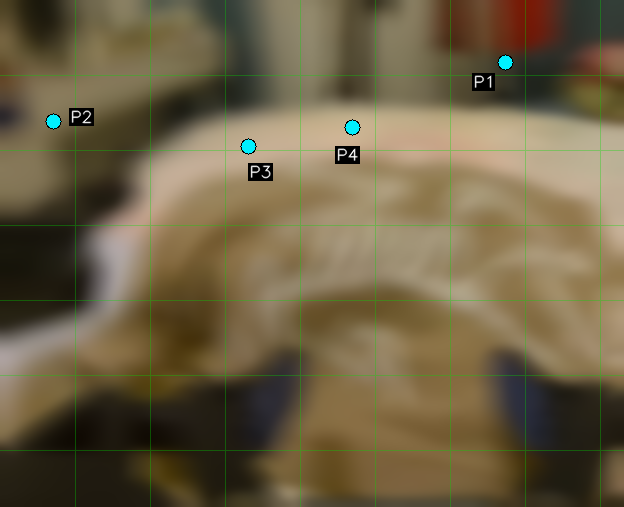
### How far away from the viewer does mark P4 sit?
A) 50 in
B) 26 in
B) 26 in

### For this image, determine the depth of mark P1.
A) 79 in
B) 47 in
B) 47 in

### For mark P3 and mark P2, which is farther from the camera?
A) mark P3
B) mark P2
B) mark P2

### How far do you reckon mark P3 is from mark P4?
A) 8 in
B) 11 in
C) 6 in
C) 6 in

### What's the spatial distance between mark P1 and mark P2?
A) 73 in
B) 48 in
B) 48 in

